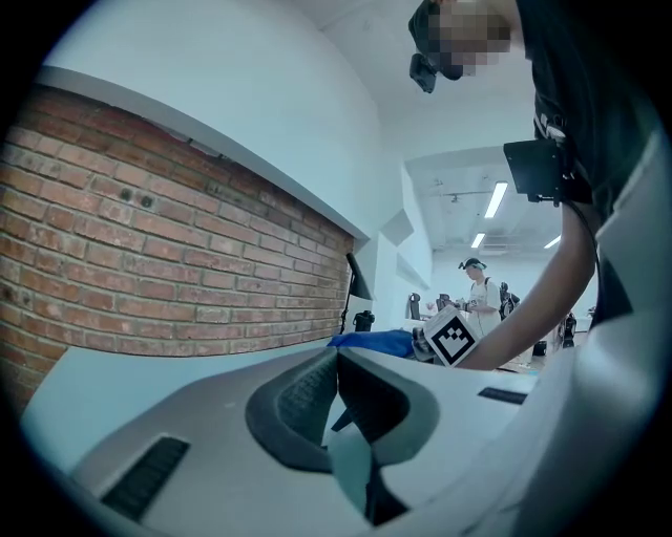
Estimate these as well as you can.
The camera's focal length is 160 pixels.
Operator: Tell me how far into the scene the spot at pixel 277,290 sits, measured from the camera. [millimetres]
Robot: approx. 645 millimeters
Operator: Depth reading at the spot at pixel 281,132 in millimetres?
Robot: approx. 470 millimeters
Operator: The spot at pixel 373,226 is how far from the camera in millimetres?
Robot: approx. 1065 millimeters
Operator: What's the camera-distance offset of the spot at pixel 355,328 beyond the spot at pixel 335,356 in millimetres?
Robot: approx. 648 millimeters
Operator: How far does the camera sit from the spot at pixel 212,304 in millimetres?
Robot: approx. 438 millimeters
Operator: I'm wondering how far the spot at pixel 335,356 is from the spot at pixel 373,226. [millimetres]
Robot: approx. 1059 millimeters
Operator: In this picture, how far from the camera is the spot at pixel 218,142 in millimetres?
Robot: approx. 339 millimeters
